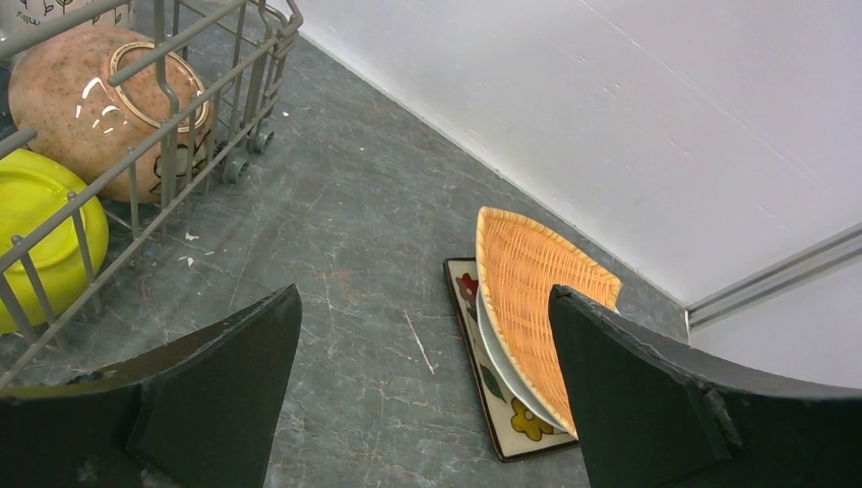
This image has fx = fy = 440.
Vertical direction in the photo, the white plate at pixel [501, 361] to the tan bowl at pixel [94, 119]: up.
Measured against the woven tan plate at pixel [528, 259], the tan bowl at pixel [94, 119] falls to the left in the image.
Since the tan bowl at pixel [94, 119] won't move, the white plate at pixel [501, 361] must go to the left in the image to meet it.
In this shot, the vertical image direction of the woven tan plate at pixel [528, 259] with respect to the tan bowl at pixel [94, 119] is down.
